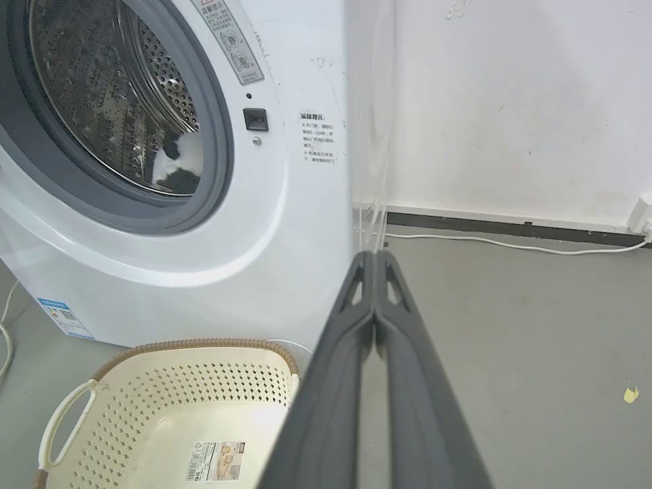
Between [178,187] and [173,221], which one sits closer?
[173,221]

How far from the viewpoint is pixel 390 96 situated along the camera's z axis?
67.4 centimetres

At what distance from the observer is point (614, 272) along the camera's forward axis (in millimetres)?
765

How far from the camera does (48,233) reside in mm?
537

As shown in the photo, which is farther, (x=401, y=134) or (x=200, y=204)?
(x=401, y=134)

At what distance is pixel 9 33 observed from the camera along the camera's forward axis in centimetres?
42.2

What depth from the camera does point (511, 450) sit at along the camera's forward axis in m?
0.496

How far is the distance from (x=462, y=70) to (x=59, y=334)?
1053 millimetres

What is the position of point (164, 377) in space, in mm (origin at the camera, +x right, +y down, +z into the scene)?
(-262, 215, 569)

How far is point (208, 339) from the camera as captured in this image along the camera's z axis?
1.764ft

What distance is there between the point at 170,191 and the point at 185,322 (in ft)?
0.702

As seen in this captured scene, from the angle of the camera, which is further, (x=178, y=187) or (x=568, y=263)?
(x=568, y=263)

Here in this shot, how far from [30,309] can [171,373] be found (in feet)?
1.715

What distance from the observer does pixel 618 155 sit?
2.300 feet

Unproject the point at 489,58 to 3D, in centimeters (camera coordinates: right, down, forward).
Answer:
(34.9, -40.1, 66.5)

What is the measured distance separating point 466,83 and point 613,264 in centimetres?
61.4

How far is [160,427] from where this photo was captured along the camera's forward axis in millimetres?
587

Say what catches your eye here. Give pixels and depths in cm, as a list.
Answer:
- label (215, 460): 53.5 cm
